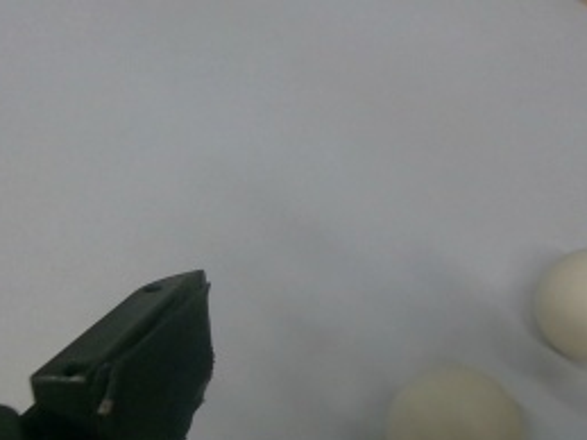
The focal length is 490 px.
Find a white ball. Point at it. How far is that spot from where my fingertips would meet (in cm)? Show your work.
Where the fingertips would meet: at (403, 300), depth ≈ 11.2 cm
White ball: at (454, 434), depth ≈ 13.5 cm
Ahead = object depth - fingertip depth = 13.5 - 11.2 = 2.3 cm
Right of the fingertips ≈ 1.6 cm
Down from the fingertips ≈ 3.8 cm
Total distance = sqrt(ahead^2 + right^2 + down^2) = sqrt(2.3^2 + 1.6^2 + 3.8^2) = 4.7 cm
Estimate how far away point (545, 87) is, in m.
0.259
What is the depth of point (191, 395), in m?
0.083
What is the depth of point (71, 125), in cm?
22.2
